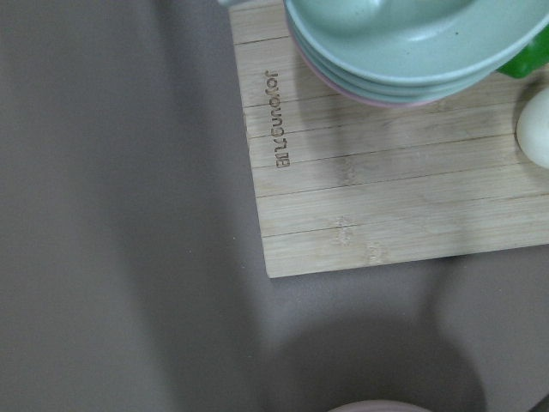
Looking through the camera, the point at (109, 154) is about 12.5 inches away.
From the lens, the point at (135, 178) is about 12.6 inches away.
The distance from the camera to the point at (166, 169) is 12.5 inches.
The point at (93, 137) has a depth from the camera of 12.5 inches.
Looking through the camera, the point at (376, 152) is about 11.5 inches away.
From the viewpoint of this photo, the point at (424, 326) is 12.8 inches away.
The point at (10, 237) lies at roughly 13.0 inches from the camera.
